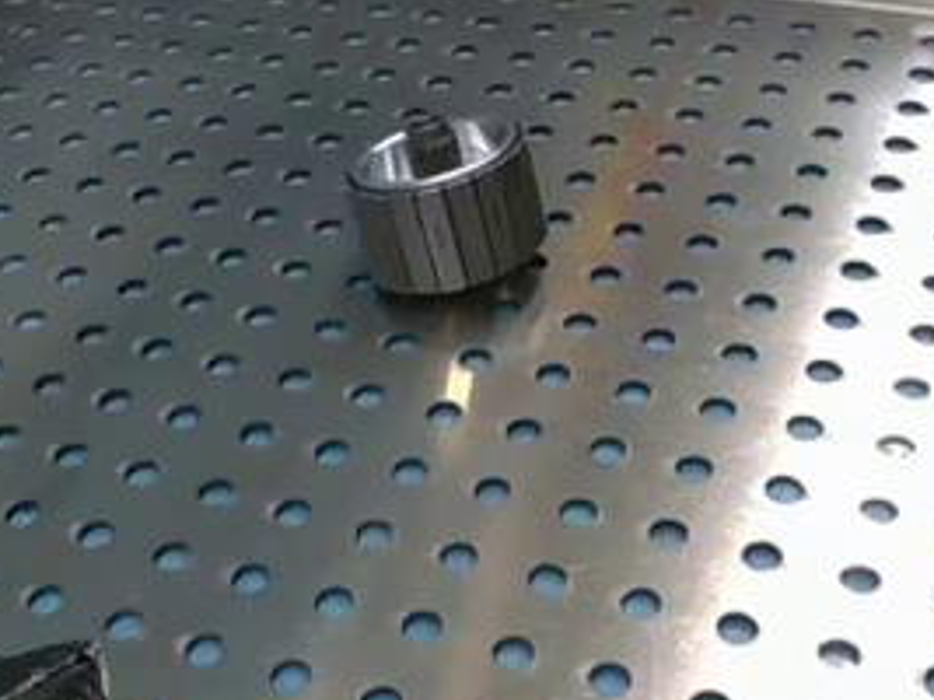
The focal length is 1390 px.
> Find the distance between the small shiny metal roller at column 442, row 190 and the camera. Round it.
About 25 centimetres from the camera.
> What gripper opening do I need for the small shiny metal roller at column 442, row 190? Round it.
The small shiny metal roller at column 442, row 190: about 3 centimetres.
